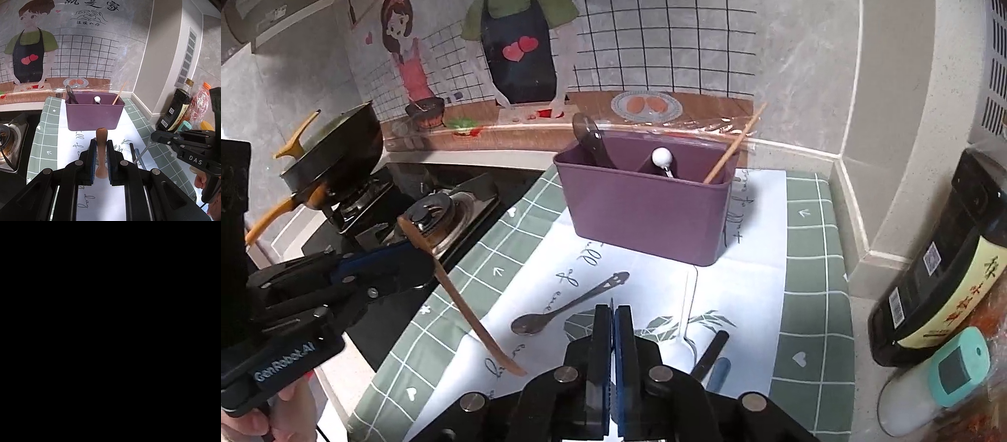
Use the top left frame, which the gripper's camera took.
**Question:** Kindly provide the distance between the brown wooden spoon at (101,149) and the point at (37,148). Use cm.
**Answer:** 24.2 cm

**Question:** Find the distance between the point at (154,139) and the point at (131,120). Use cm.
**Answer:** 28.3 cm

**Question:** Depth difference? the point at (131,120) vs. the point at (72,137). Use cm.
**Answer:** 13.7 cm

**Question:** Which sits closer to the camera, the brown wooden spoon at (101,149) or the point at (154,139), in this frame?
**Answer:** The brown wooden spoon at (101,149)

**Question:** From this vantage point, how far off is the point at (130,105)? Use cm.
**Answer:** 52.9 cm

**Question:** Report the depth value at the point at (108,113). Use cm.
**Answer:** 33.9 cm

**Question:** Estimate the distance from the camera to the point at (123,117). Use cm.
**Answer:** 46.4 cm

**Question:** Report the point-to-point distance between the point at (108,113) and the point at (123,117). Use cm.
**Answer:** 14.3 cm

